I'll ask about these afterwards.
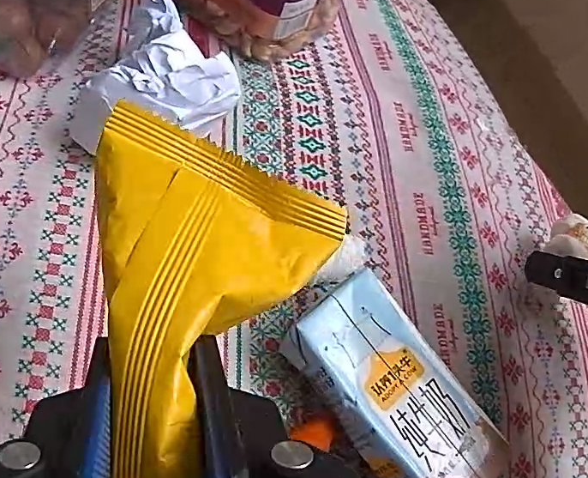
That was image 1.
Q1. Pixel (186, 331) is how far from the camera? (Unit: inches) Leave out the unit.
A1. 4.1

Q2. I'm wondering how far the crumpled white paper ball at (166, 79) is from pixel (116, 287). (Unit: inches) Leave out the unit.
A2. 5.9

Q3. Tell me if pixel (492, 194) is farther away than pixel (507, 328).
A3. Yes

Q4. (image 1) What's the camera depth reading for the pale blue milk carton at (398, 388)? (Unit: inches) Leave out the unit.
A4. 8.8

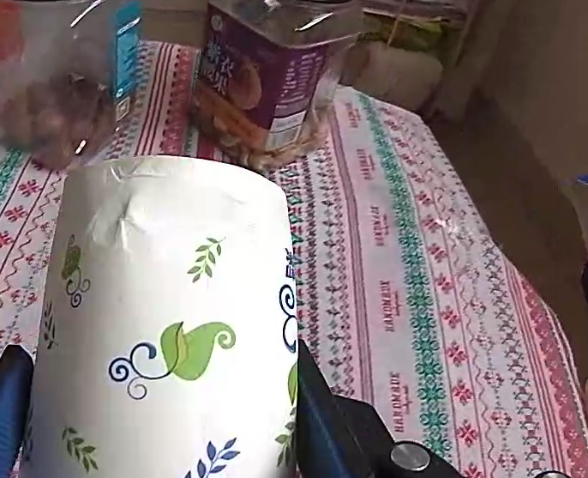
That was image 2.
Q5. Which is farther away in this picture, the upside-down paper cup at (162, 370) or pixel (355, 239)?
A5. pixel (355, 239)

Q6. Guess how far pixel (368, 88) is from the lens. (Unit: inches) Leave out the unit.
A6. 38.2

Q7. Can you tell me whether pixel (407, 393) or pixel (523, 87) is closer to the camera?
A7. pixel (407, 393)

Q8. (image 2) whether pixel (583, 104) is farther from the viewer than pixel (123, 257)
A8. Yes

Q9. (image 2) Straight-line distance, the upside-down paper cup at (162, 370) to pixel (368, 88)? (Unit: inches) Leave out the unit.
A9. 37.3

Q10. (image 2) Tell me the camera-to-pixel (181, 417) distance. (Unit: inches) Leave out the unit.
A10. 3.4

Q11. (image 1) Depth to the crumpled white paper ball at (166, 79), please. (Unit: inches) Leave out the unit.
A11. 9.0

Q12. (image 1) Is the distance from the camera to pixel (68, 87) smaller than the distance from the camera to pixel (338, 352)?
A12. No

